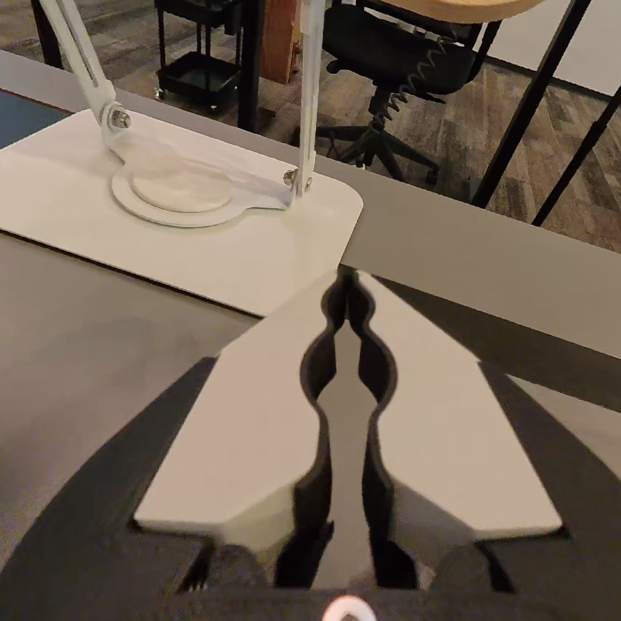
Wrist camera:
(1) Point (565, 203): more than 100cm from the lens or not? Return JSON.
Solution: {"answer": true}
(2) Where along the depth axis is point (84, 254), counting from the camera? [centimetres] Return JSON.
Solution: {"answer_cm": 25.2}
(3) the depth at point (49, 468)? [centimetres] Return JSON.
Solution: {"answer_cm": 17.4}
